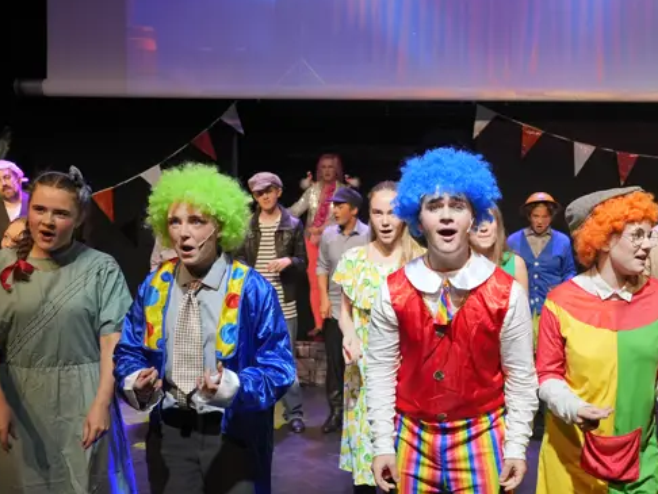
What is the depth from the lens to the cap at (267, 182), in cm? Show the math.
Edges: (247, 186), (282, 181)
Actual size across the view ~ 21.8 cm
Apparent size = sqrt((282 - 247)**2 + (186 - 181)**2) = 35 px
Focal length ~ 810 px
Depth = focal length * actual size / apparent size = 810 * 21.8 / 35 = 504.5 cm
